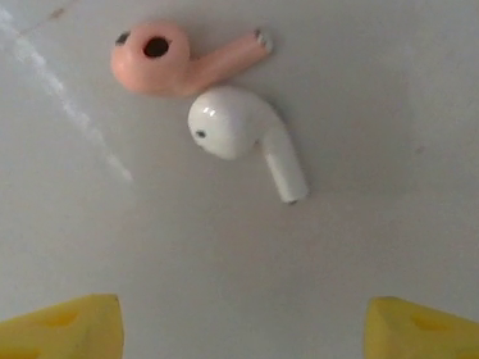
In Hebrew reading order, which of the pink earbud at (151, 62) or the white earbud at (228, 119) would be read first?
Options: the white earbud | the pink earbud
the white earbud
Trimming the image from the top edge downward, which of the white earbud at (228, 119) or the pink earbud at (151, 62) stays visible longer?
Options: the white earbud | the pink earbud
the white earbud
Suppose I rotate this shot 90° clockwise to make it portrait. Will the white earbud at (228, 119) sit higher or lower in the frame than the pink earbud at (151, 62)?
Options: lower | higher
lower
